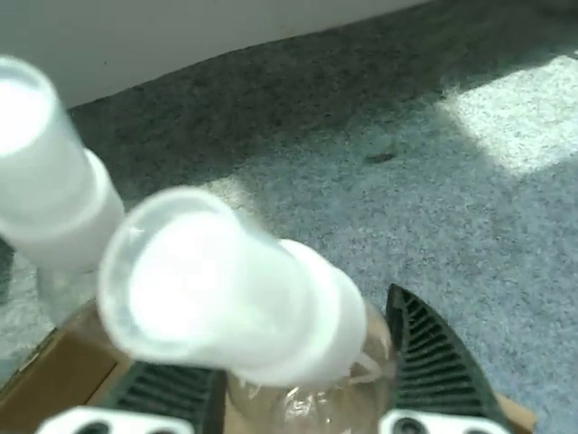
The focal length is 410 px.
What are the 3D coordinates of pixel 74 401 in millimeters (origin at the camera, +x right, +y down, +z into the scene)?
(-91, 74, 164)

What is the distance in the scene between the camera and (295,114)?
0.26 meters

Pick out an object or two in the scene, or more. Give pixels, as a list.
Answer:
- capped bottle [227, 299]

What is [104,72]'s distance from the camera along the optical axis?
26.7 cm

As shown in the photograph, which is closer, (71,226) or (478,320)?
(71,226)

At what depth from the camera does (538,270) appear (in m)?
0.20

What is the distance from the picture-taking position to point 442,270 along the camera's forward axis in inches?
7.79

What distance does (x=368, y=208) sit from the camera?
0.22 meters

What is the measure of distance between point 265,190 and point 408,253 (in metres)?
0.09

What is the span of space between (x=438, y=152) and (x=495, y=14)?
0.15 metres

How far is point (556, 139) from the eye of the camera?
238 mm

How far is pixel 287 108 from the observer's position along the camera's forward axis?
0.863 ft

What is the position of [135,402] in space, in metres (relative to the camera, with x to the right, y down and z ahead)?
(-0.030, 0.034, 0.075)

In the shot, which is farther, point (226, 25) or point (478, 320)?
point (226, 25)

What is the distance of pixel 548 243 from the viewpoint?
203 mm

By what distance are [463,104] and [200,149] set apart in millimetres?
166

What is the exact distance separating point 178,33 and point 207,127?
0.225ft

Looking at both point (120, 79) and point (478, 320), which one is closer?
point (478, 320)
